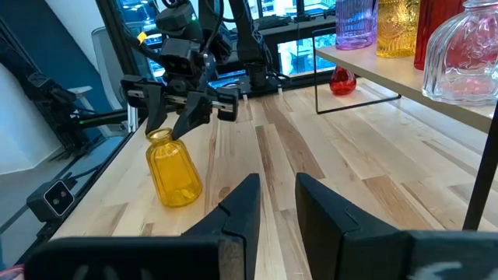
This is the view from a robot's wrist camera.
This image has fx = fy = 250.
[request] how far away is the red vase at (343,78) from the camera in this shot
Give it in cm. Tell me briefly.
[reply] About 66.0 centimetres.
[request] how far away is the yellow vase at (173,171) from the camera in this shot
Give it in cm. Tell me briefly.
[reply] About 35.0 centimetres.
[request] Grasp planning: width of the yellow vase at (173,171) in cm? Tell me briefly.
[reply] Just about 5.7 centimetres.
[request] The yellow vase at (173,171) length in cm? Tell me briefly.
[reply] 11.5 centimetres.
